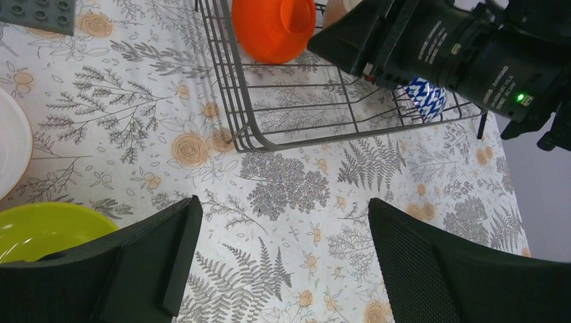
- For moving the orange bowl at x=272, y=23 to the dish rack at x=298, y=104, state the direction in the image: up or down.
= down
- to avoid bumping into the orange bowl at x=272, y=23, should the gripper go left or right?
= right
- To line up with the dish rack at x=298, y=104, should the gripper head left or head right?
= right
